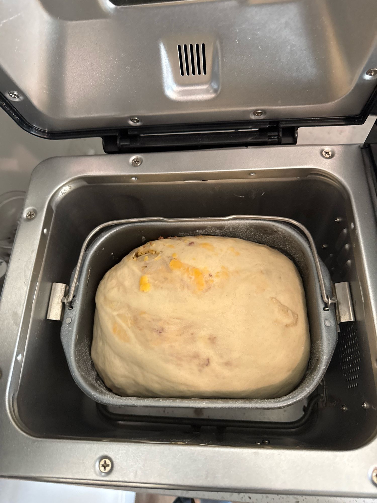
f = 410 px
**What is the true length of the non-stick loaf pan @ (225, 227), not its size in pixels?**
19.6 centimeters

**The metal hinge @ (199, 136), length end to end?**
14.7 centimeters

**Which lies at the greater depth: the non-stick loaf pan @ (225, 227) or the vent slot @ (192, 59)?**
The non-stick loaf pan

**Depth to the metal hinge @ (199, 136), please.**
31.5 centimeters

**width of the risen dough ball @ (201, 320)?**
14.9 centimeters

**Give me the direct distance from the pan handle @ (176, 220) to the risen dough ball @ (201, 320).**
8.1 centimeters

